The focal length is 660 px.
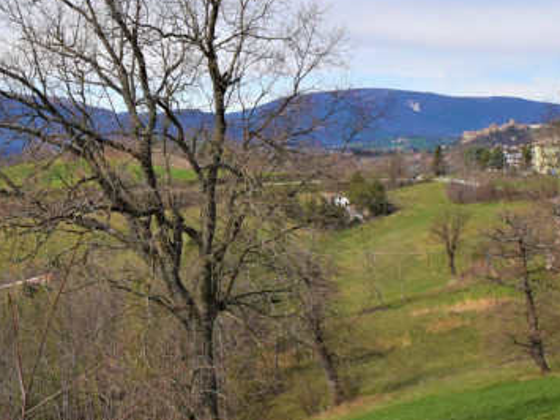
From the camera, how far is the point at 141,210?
9601mm

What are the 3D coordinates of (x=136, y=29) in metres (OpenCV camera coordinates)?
(-2.15, -2.71, 9.53)

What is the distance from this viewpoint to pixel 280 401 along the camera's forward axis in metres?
31.0

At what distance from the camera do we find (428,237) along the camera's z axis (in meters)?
64.5

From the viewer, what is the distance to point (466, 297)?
43.6 meters

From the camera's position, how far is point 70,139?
868 cm

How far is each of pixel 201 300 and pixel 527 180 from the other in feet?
75.8

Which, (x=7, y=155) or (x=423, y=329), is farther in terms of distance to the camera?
(x=423, y=329)

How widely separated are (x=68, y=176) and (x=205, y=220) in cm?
233

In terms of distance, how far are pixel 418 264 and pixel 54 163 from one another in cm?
5342

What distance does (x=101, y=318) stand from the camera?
34.6 ft

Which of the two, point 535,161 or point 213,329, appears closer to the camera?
point 213,329

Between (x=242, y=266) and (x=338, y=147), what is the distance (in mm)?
2463

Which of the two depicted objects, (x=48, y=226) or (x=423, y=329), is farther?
(x=423, y=329)

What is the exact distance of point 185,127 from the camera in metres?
10.2

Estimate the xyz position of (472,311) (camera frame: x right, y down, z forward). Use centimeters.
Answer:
(1104, 583, 4012)

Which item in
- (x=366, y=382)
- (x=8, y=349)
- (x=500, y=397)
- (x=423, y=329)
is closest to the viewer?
(x=8, y=349)

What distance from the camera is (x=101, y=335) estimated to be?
29.3 ft

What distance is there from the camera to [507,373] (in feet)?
88.2

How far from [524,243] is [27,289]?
21505mm

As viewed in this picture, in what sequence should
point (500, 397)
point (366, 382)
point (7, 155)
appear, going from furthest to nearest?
1. point (366, 382)
2. point (500, 397)
3. point (7, 155)

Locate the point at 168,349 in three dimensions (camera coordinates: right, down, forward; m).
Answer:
(-1.66, 2.05, 9.70)

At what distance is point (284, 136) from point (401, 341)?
28.9 meters
